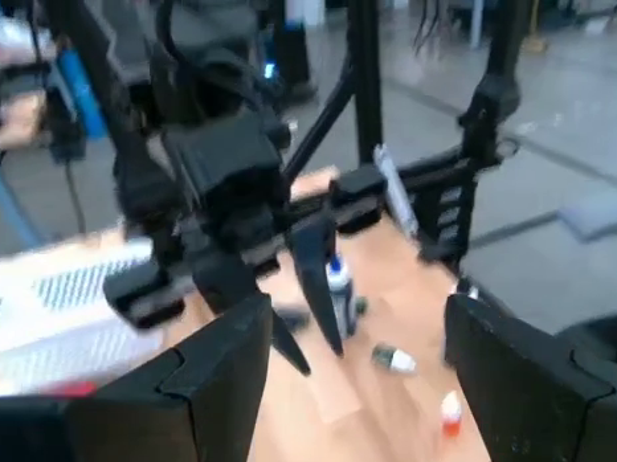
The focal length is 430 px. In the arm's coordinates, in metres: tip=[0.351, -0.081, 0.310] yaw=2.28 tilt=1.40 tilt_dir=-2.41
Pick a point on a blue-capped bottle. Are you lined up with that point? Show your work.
Blue-capped bottle: at (340, 285)
Going straight down, the gripper lands: below the image
Offset right in the image ~ -0.016 m
Offset up in the image ~ 0.301 m
Image right, in the arm's axes = (cos(yaw), sin(yaw)) = (cos(2.28), sin(2.28)) = (-0.651, 0.759)
Image up, in the arm's axes = (-sin(yaw), cos(yaw)) = (-0.759, -0.651)
Move = offset right * image right + offset up * image up = -0.016 * (-0.651, 0.759) + 0.301 * (-0.759, -0.651) = (-0.218, -0.208) m
Target = tip + move = (0.351, -0.081) + (-0.218, -0.208) = (0.133, -0.289) m
Distance to move = sqrt((-0.218)**2 + (-0.208)**2) = 0.301 m
Lined up (within 0.02 m)? 0.301 >= 0.02, so no
